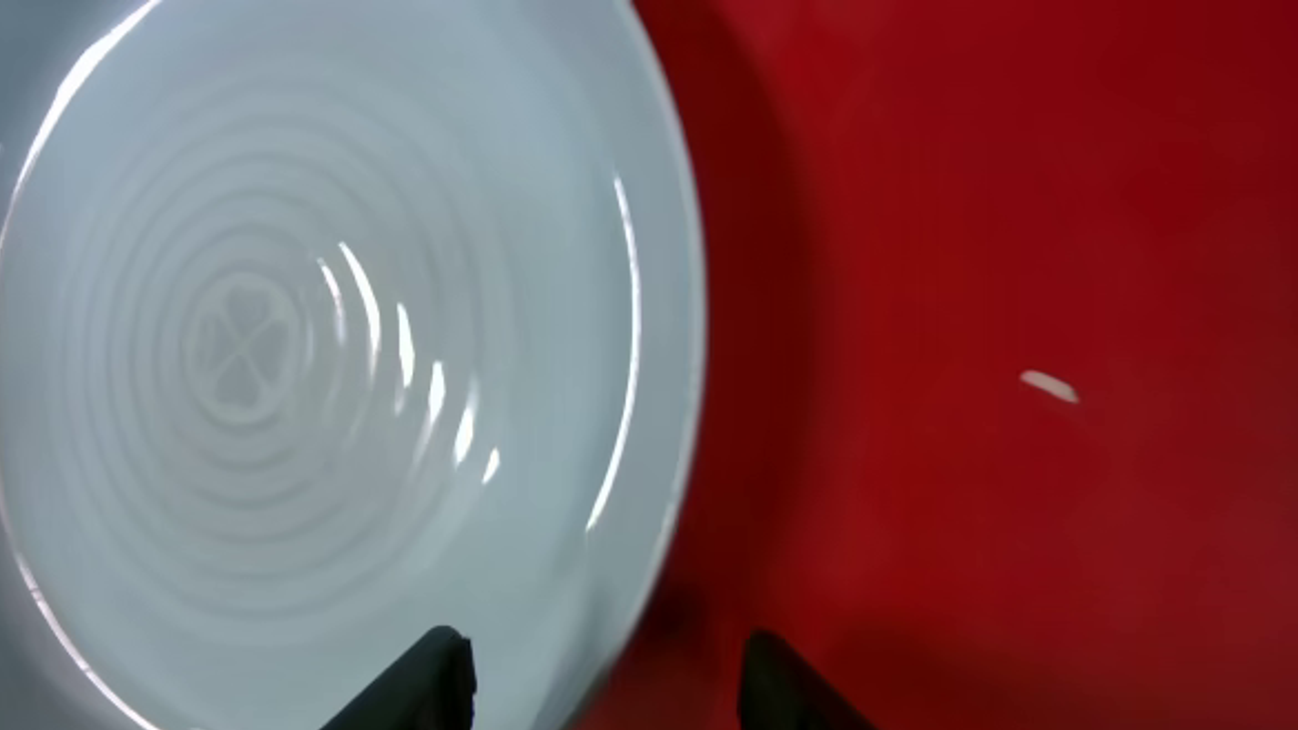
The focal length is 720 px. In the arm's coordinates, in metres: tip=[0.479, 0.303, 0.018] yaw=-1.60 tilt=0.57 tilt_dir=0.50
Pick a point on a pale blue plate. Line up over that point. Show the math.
Pale blue plate: pixel (298, 380)
Where the gripper would land: (610, 651)
Error right in the picture ≈ -0.067 m
Error up in the picture ≈ 0.041 m
Picture right, in the arm's axes = (cos(yaw), sin(yaw)) = (cos(-1.60), sin(-1.60)) = (-0.029, -1.000)
Picture up, in the arm's axes = (-sin(yaw), cos(yaw)) = (1.000, -0.029)
Move = error right × picture right + error up × picture up = -0.067 × (-0.029, -1.000) + 0.041 × (1.000, -0.029) = (0.043, 0.066) m
New position = tip + move = (0.479, 0.303) + (0.043, 0.066) = (0.522, 0.369) m
Length of the move = √(0.043² + 0.066²) = 0.079 m
Already lined up (within 0.02 m)? 0.079 ≥ 0.02, so no
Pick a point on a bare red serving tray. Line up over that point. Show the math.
Bare red serving tray: pixel (1008, 222)
Where the gripper would land: (610, 651)
Error right in the picture ≈ 0.053 m
Error up in the picture ≈ 0.060 m
Picture right, in the arm's axes = (cos(yaw), sin(yaw)) = (cos(-1.60), sin(-1.60)) = (-0.029, -1.000)
Picture up, in the arm's axes = (-sin(yaw), cos(yaw)) = (1.000, -0.029)
Move = error right × picture right + error up × picture up = 0.053 × (-0.029, -1.000) + 0.060 × (1.000, -0.029) = (0.058, -0.055) m
New position = tip + move = (0.479, 0.303) + (0.058, -0.055) = (0.537, 0.248) m
Length of the move = √(0.058² + (-0.055)²) = 0.080 m
Already lined up (within 0.02 m)? 0.080 ≥ 0.02, so no
